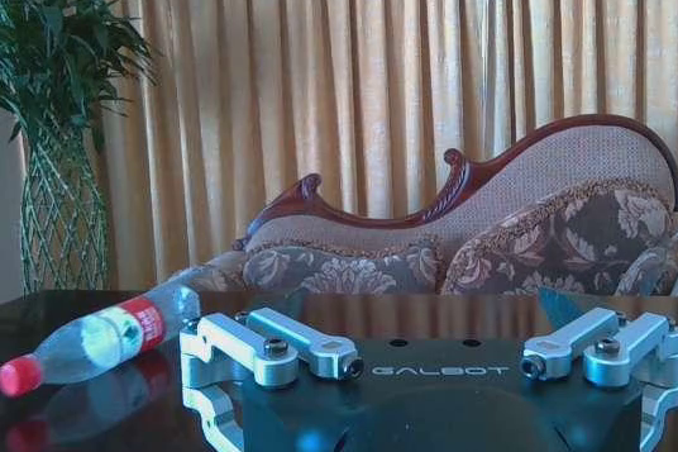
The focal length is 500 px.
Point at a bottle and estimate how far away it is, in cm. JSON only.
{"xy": [103, 339], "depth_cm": 50.8}
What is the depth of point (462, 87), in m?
2.34
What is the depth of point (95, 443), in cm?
40.4
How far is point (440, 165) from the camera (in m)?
2.41
